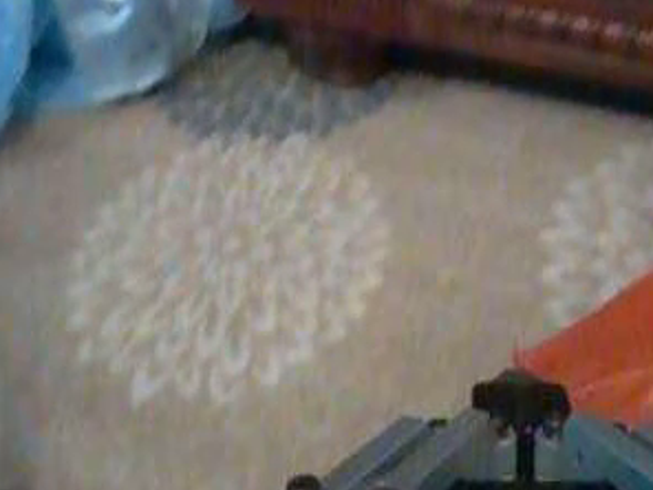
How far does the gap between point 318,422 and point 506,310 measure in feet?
0.68

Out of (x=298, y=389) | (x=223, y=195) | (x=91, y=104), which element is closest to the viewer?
(x=298, y=389)

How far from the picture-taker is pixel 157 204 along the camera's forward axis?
873 millimetres

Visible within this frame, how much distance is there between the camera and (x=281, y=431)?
26.09 inches

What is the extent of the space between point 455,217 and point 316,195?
16.4 centimetres

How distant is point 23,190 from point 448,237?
1.591ft

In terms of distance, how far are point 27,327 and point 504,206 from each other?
49.5 centimetres

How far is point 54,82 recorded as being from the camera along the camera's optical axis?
998 millimetres

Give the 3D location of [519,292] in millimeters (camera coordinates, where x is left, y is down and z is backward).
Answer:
(-201, 38, -734)

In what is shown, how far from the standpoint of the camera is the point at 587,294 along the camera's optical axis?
720 mm

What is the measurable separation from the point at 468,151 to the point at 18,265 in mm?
501

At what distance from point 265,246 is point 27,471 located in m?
0.27

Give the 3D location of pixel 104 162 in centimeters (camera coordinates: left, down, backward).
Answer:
(25.6, -7.7, -92.8)

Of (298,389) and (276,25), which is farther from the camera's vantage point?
(276,25)

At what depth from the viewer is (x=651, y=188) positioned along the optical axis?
0.82 m

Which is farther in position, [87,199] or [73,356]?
[87,199]

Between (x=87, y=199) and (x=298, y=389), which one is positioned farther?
(x=87, y=199)

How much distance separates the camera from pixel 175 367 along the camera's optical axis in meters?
0.72

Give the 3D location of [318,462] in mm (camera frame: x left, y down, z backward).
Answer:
(3, 137, -635)

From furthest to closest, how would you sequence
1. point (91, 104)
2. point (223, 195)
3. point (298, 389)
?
point (91, 104)
point (223, 195)
point (298, 389)

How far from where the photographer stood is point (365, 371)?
691 mm

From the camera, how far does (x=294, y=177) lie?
2.892ft

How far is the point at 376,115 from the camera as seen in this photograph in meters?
0.95
